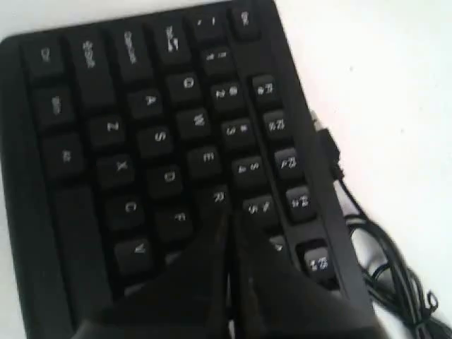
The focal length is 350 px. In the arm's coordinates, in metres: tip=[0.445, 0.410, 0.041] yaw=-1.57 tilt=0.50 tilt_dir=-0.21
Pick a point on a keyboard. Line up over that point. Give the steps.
Keyboard: at (151, 123)
Where the gripper would land: (219, 242)
Error right in the image ≈ -0.031 m
Error up in the image ≈ 0.052 m
Image right, in the arm's axes = (cos(yaw), sin(yaw)) = (cos(-1.57), sin(-1.57)) = (0.001, -1.000)
Image up, in the arm's axes = (-sin(yaw), cos(yaw)) = (1.000, 0.001)
Move = error right · image right + error up · image up = -0.031 · (0.001, -1.000) + 0.052 · (1.000, 0.001) = (0.052, 0.031) m
Goal = tip + move = (0.445, 0.410) + (0.052, 0.031) = (0.497, 0.441) m
Distance to move = √(0.052² + 0.031²) = 0.061 m
Lined up before moving (within 0.02 m)? 0.061 ≥ 0.02, so no
